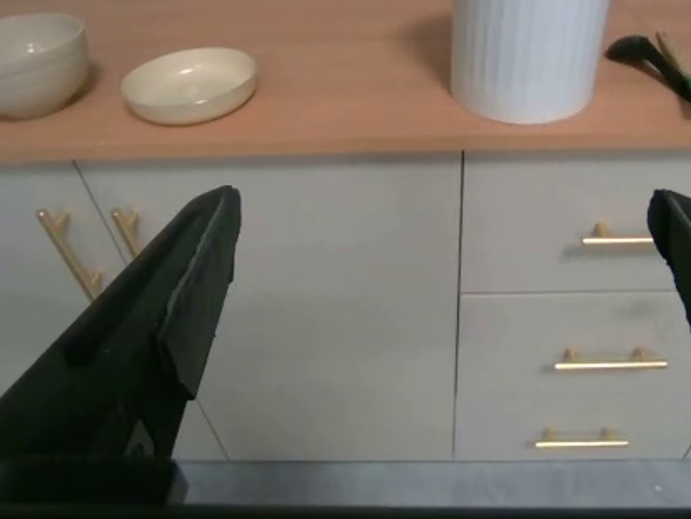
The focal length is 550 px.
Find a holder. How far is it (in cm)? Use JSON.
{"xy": [534, 15], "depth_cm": 42.3}
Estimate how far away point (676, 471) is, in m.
0.944
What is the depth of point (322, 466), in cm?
100.1
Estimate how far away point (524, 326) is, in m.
0.665
